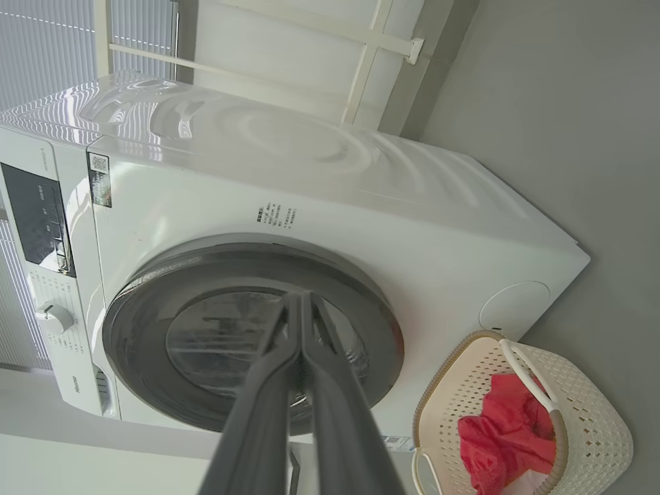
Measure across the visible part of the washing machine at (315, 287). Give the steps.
Physical size ≈ 76.5 cm
Edge pixels: (10, 221), (523, 333)
Size in pixels = √((523 - 10)² + (333 - 221)²) = 525 px
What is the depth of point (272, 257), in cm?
41.1
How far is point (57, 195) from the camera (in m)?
0.422
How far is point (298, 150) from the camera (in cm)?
53.1
